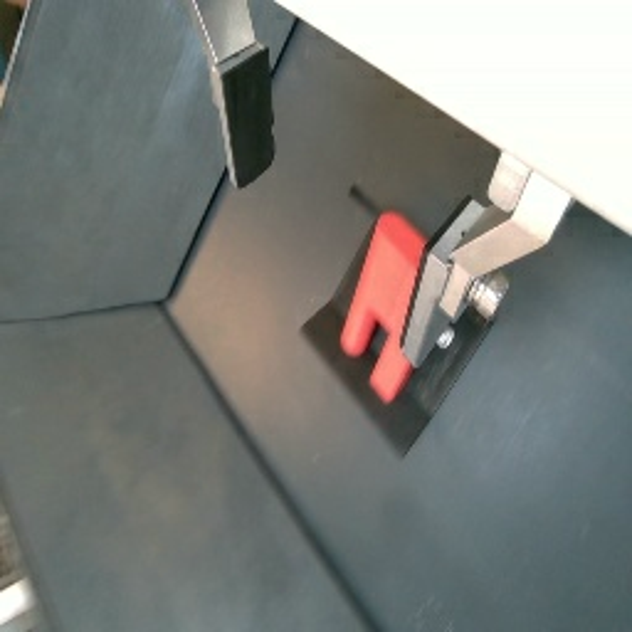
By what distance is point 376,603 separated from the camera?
0.347 metres

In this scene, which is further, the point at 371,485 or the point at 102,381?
the point at 102,381

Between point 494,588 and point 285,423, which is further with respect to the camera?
point 285,423

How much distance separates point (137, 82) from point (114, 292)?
18.0 cm

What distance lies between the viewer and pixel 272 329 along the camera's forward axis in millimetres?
401

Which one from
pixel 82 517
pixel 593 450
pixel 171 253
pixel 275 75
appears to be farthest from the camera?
pixel 171 253

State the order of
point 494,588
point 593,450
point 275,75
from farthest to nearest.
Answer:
1. point 275,75
2. point 494,588
3. point 593,450

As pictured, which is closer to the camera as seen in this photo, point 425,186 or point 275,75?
point 425,186

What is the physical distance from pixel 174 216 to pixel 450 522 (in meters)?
0.363

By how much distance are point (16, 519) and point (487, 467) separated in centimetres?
42.4

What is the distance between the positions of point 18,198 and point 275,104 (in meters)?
0.283

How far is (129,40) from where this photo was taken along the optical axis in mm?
374

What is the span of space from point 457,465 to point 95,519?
1.093ft

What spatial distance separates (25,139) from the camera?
0.389 meters

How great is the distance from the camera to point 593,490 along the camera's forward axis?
0.900 feet

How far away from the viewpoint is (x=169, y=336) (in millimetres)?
455

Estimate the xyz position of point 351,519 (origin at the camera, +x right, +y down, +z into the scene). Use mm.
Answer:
(40, 143, 359)

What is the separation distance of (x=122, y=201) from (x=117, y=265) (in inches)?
2.29

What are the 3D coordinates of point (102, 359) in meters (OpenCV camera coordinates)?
(-0.235, 0.037, 0.436)

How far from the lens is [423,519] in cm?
32.9

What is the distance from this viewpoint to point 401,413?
317 millimetres

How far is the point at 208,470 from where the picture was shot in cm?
39.0

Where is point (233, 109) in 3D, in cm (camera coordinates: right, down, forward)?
(-2.8, -5.8, 14.4)
